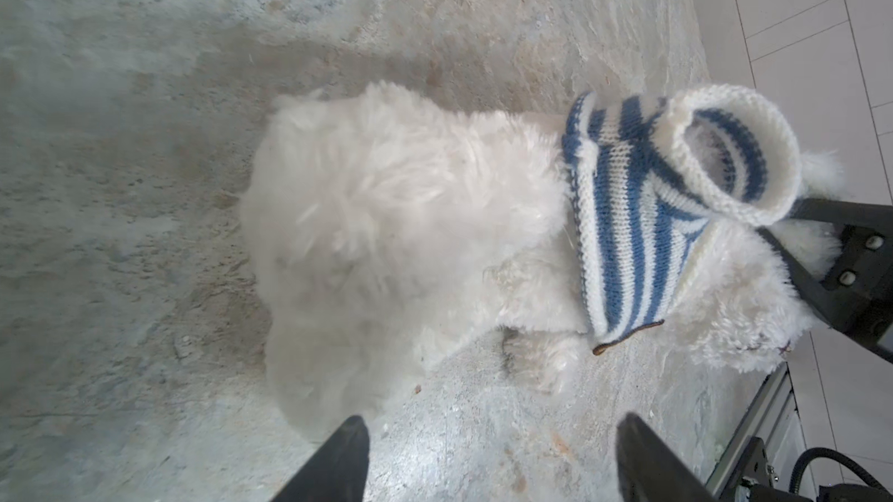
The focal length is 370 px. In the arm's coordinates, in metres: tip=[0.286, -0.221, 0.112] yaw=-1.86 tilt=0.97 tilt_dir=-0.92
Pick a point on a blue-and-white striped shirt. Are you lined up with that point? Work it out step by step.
Blue-and-white striped shirt: at (628, 223)
Where the gripper would land if lowered vertically: (337, 390)
Gap right in the image ~ 0.067 m
Gap up in the image ~ 0.062 m
Image right, in the arm's axes = (cos(yaw), sin(yaw)) = (cos(-1.86), sin(-1.86)) = (-0.285, -0.958)
Image up, in the arm's axes = (-sin(yaw), cos(yaw)) = (0.958, -0.285)
Move = gap right * image right + gap up * image up = 0.067 * (-0.285, -0.958) + 0.062 * (0.958, -0.285) = (0.040, -0.082) m
New position = tip + move = (0.286, -0.221) + (0.040, -0.082) = (0.326, -0.303) m
Length of the move = sqrt(0.040**2 + (-0.082)**2) = 0.091 m
Lined up (within 0.02 m)? 0.091 >= 0.02, so no
